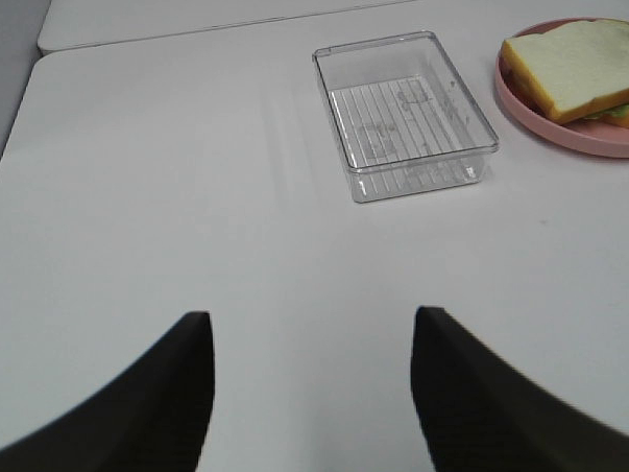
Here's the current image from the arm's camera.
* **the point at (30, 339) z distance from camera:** 41 centimeters
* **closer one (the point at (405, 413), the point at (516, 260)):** the point at (405, 413)
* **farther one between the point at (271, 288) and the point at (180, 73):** the point at (180, 73)
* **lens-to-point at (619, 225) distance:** 44 centimeters
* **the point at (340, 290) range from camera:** 42 centimeters
